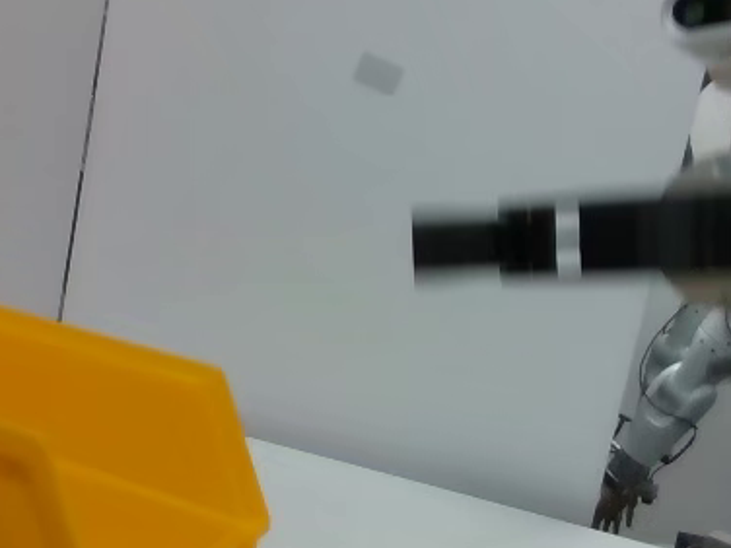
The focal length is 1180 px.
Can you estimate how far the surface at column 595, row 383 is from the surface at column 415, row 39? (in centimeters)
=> 26.0 centimeters
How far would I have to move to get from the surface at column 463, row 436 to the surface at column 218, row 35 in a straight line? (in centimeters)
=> 32.4 centimeters
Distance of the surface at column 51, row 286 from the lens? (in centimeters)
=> 84.3 centimeters
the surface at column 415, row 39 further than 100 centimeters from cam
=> no
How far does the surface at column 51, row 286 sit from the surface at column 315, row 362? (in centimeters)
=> 19.9 centimeters
